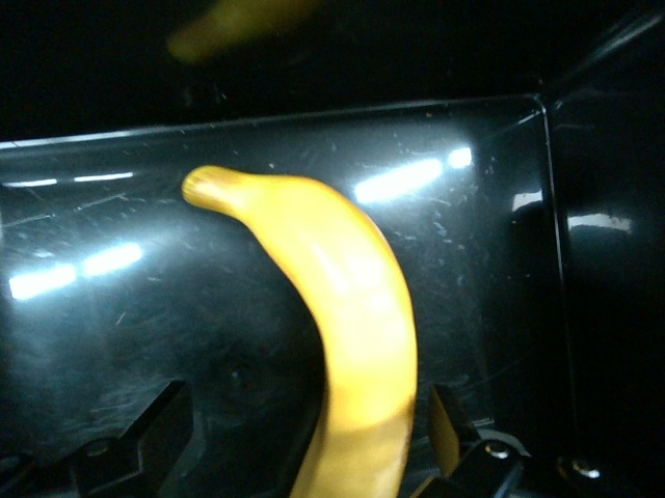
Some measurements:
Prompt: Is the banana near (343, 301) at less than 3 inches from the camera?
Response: no

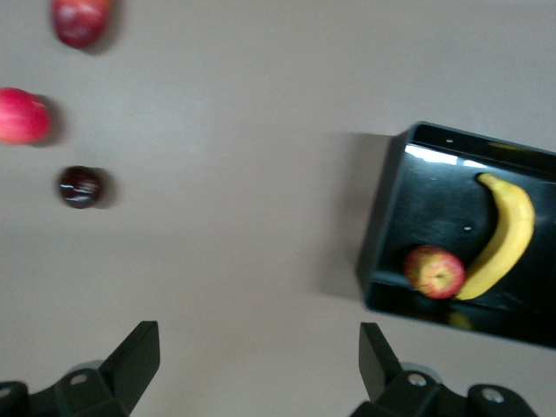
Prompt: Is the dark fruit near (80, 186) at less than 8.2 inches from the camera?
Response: no

